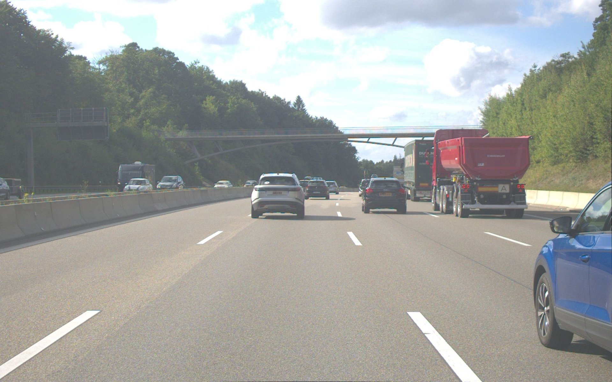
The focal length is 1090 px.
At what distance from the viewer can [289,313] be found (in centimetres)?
1226

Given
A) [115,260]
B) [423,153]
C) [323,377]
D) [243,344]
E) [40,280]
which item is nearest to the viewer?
[323,377]

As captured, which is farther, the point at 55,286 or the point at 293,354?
the point at 55,286

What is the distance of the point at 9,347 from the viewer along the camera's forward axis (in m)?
9.67

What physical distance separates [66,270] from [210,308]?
17.7ft

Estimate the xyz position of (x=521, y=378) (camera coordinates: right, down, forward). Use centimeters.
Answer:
(167, 145, 836)

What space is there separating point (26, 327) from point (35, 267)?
718 cm

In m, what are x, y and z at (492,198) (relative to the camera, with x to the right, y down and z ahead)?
(6.88, 0.40, 39.79)

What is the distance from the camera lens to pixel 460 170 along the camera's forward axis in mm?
48409

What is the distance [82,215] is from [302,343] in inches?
887

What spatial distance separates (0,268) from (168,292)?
4.59 m

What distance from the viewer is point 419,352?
9407 millimetres

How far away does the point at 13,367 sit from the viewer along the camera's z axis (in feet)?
28.2

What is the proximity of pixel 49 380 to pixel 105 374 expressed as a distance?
43 centimetres

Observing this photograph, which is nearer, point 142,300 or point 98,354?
point 98,354

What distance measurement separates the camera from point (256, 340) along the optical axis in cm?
1008

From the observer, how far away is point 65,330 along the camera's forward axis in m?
10.7

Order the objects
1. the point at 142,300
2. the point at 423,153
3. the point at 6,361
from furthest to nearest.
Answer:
1. the point at 423,153
2. the point at 142,300
3. the point at 6,361

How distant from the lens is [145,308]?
41.0 ft

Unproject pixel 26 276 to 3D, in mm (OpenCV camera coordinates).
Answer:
(-4112, 1318, 16180)

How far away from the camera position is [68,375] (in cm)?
826

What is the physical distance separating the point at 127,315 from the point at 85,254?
918cm
